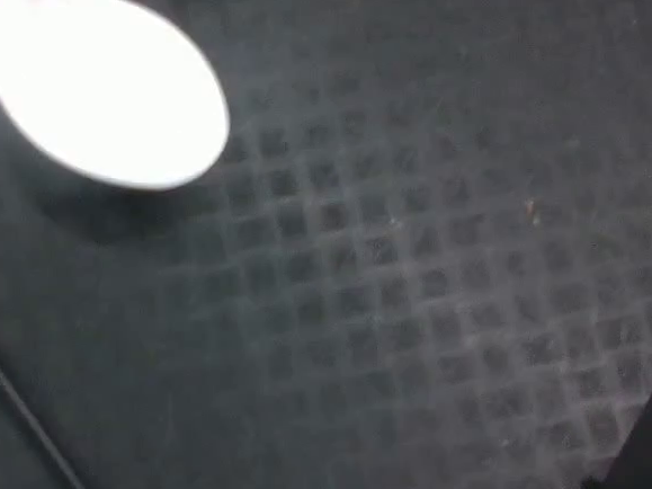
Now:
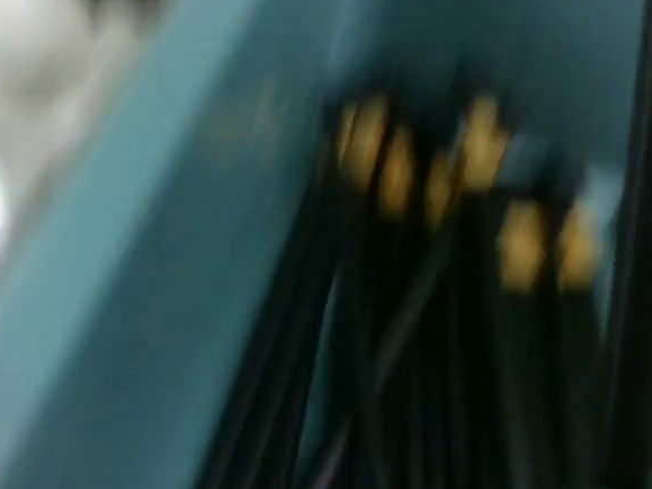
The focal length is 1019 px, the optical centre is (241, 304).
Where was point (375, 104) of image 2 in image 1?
out of view
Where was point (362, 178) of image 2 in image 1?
out of view
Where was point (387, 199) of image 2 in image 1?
out of view
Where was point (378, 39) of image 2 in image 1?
out of view
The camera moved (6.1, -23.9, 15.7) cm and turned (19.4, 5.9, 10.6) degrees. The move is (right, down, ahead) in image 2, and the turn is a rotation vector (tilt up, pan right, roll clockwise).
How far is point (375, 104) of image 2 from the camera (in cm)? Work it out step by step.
Same point in image 1: out of view, so can't triangulate
Depth ≈ 26.7 cm
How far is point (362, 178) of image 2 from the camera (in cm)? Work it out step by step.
Same point in image 1: out of view, so can't triangulate
Depth ≈ 25.6 cm
